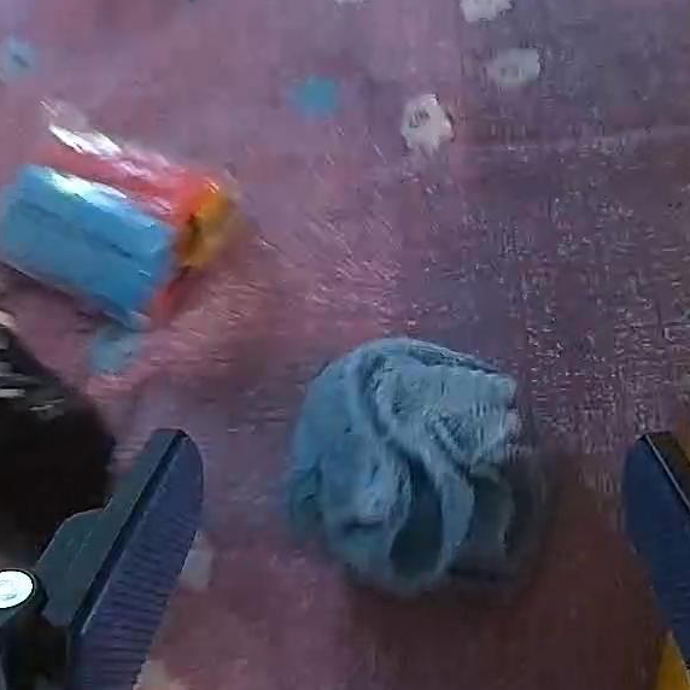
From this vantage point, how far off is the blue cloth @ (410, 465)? 13.3 cm
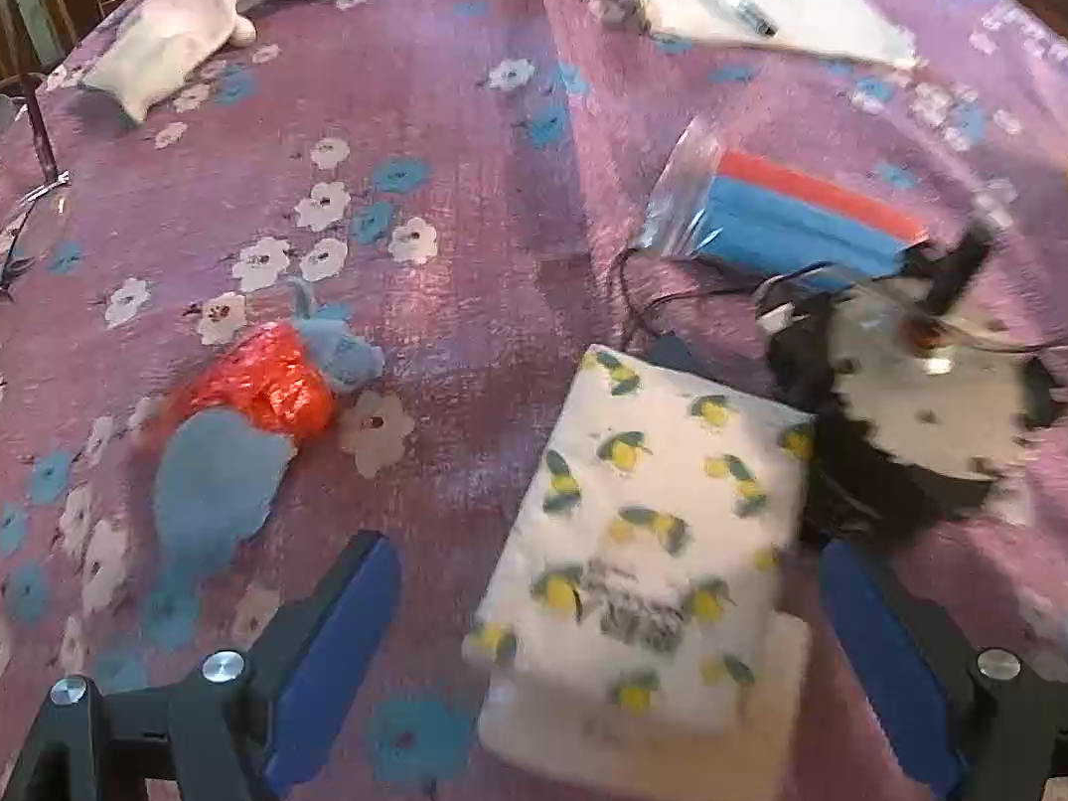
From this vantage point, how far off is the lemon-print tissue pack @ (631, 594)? 10.5 cm
